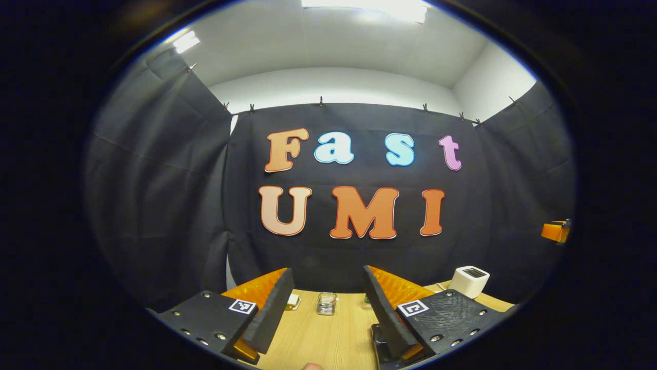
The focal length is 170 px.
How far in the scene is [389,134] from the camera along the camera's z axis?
35.22 inches

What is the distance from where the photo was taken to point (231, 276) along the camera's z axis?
78.4cm

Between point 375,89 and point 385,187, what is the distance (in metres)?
0.956

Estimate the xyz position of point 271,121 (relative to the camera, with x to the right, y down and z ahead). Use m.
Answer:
(-0.391, -0.530, 1.007)

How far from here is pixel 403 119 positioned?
2.945ft

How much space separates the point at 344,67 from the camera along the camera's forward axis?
1180 mm

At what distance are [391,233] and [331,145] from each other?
0.668m

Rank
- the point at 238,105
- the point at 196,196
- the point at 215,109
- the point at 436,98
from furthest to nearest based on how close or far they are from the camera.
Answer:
1. the point at 238,105
2. the point at 436,98
3. the point at 215,109
4. the point at 196,196

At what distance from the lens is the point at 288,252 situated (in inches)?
34.57

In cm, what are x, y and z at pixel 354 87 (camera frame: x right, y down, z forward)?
(21.9, -95.4, 111.3)

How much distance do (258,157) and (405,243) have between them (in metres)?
1.077

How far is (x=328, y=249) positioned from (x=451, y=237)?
77.1cm

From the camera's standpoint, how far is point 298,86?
1158 mm

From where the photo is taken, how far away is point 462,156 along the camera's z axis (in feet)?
2.680

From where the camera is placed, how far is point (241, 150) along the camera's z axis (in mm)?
990

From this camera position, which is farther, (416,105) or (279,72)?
(279,72)

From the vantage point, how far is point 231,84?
127.4 centimetres

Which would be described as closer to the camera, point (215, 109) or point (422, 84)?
point (215, 109)

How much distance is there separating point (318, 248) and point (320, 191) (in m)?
0.365

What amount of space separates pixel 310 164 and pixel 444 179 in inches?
32.40

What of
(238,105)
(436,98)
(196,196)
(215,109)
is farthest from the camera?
(238,105)

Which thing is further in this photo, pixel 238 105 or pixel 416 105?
pixel 238 105

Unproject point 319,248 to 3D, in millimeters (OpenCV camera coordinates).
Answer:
(-48, 386, 860)
